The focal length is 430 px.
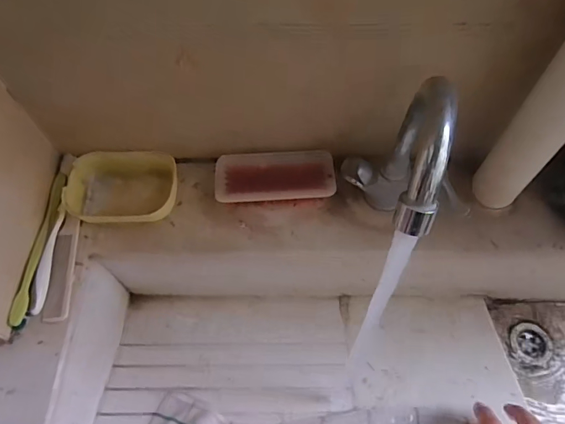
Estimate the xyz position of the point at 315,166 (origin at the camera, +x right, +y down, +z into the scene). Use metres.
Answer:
(0.037, -0.051, 0.482)

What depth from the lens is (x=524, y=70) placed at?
38.5 cm

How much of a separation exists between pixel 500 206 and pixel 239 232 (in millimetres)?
286

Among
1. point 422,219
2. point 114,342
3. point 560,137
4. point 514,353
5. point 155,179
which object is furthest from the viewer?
point 514,353

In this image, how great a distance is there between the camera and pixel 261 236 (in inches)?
18.53

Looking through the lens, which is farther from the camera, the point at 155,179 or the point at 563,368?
the point at 563,368

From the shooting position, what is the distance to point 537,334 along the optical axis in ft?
2.05

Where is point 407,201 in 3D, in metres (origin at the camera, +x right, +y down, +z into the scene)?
(0.074, -0.006, 0.254)

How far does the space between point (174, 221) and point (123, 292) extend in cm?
16.7

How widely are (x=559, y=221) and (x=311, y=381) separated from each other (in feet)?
1.09

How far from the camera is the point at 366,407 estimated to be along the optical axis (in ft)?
1.62

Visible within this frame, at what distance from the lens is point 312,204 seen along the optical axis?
1.589ft

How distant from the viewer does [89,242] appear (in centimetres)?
46.6

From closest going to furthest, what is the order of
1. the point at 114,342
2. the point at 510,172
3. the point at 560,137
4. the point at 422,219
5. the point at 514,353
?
the point at 422,219
the point at 560,137
the point at 510,172
the point at 114,342
the point at 514,353

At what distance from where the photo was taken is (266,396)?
0.51 meters

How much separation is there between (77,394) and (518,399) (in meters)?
0.50

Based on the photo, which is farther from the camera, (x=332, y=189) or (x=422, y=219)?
(x=332, y=189)

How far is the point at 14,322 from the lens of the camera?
1.345 feet

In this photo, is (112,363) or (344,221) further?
(112,363)

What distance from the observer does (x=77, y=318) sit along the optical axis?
0.44 metres

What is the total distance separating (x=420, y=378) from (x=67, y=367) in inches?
15.69

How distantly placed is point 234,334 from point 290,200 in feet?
0.69

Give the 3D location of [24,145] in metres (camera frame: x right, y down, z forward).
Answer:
(-0.258, -0.067, 0.429)
